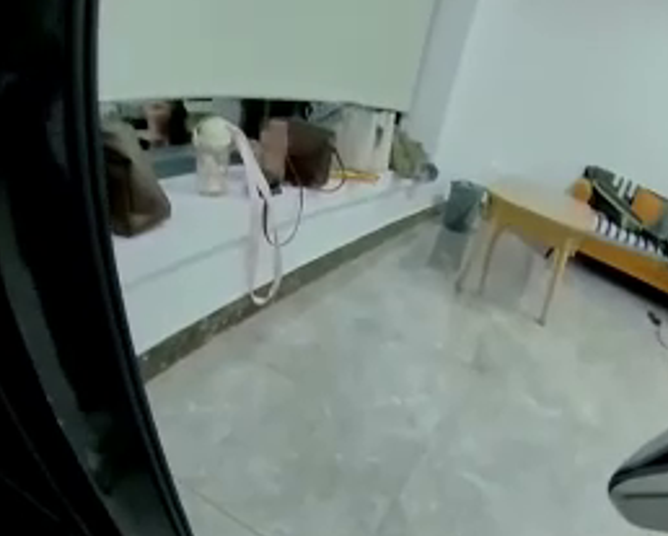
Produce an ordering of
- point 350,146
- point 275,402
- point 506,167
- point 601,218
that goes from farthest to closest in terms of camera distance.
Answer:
point 506,167, point 601,218, point 350,146, point 275,402

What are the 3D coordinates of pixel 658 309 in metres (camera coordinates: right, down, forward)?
(2.140, 0.168, 2.052)

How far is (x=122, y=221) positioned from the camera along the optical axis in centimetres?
80.8

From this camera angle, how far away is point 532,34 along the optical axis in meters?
2.496

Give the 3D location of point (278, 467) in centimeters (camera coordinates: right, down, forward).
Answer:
(-13.8, 43.4, 80.1)

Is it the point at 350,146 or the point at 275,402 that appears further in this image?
the point at 350,146

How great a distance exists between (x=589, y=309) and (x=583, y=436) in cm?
108.9

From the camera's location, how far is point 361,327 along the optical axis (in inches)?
52.92

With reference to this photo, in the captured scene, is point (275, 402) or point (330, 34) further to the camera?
point (330, 34)

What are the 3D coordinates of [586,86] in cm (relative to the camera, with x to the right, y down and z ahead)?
(170.1, -140.0, 242.5)

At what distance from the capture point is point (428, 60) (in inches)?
81.18

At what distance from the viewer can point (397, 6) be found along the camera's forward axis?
1.676 metres

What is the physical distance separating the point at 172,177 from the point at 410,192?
1.284 m

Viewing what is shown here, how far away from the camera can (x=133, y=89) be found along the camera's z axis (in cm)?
92.9

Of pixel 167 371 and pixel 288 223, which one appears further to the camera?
pixel 288 223

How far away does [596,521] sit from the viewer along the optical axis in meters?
0.680

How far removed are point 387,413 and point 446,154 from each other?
1.825m

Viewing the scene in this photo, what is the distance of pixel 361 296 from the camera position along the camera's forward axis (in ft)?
5.043

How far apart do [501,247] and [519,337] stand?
111.3 cm

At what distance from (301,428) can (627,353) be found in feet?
5.042

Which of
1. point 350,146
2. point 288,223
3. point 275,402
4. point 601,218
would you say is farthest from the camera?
point 601,218

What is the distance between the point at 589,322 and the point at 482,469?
4.100 feet

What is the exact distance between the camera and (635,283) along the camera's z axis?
90.24 inches
